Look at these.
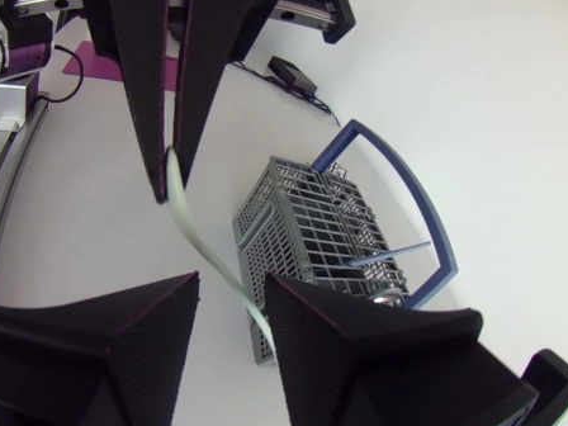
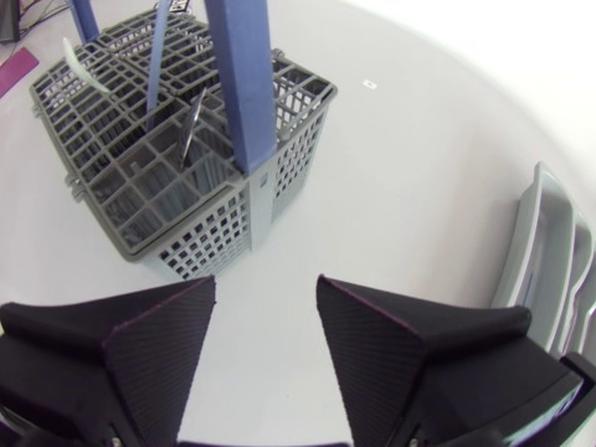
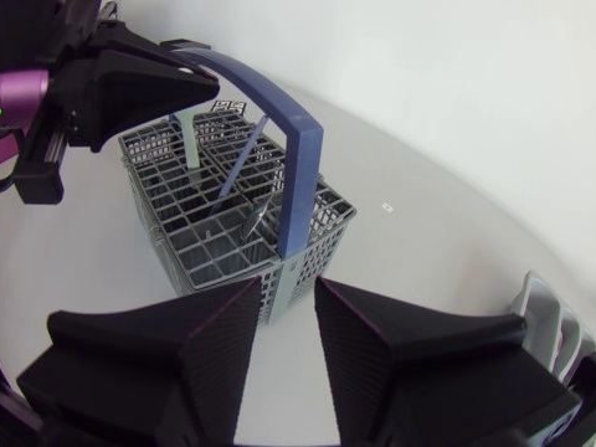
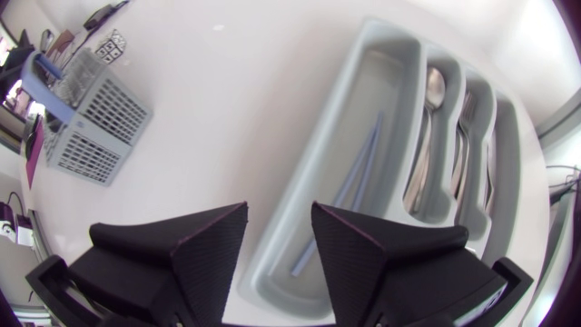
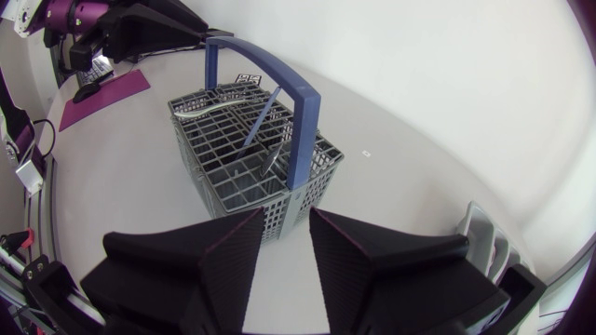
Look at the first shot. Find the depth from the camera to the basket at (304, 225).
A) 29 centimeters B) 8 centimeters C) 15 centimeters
A)

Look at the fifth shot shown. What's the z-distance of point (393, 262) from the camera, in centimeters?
4 centimeters

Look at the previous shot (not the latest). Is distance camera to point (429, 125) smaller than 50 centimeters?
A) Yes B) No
A)

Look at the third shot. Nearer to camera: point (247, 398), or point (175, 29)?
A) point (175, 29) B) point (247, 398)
B)

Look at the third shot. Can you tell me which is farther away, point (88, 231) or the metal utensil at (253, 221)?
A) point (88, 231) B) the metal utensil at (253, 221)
A)

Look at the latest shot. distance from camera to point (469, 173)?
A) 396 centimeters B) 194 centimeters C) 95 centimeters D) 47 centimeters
D)

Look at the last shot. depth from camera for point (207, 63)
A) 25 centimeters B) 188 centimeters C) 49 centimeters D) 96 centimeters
A)

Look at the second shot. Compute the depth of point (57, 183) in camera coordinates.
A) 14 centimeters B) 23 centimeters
B)

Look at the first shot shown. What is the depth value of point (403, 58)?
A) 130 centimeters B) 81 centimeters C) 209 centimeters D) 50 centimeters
B)

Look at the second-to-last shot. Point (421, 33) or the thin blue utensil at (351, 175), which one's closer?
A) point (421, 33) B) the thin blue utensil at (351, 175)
B)

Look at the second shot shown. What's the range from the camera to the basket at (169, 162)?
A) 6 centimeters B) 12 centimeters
B)

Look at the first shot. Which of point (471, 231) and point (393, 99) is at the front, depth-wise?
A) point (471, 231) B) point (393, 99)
A)

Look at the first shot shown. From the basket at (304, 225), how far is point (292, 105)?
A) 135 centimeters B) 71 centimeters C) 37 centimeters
B)

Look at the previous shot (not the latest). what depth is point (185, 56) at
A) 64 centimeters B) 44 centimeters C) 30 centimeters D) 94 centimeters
C)

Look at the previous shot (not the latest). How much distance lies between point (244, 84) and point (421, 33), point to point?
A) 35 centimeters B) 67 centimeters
A)

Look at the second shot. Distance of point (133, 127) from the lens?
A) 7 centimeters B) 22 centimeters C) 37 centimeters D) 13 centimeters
D)

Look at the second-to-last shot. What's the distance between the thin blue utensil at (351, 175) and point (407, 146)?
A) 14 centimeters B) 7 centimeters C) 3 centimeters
B)

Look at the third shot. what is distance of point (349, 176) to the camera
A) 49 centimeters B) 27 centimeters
A)

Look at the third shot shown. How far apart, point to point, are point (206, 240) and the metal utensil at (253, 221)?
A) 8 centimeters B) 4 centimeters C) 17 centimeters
B)

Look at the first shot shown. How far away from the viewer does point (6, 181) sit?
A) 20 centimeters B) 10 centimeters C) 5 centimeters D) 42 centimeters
A)

